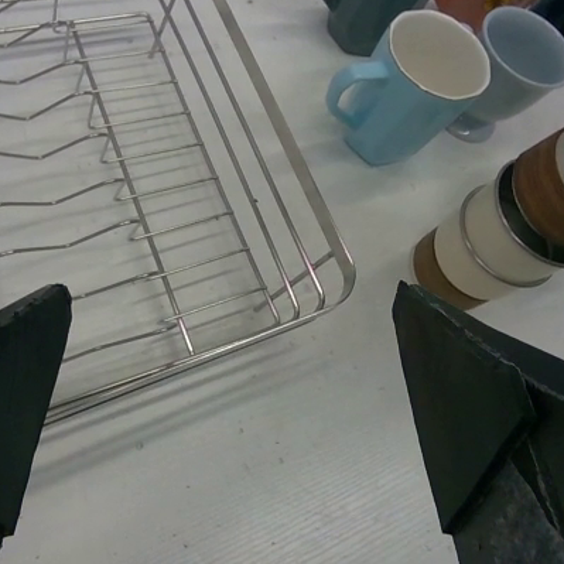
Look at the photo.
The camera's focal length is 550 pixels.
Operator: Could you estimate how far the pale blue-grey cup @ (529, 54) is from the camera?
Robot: approximately 484 millimetres
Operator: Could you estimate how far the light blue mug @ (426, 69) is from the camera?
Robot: approximately 424 millimetres
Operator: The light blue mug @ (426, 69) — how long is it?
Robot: approximately 124 millimetres
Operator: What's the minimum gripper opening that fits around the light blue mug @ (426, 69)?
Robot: approximately 77 millimetres
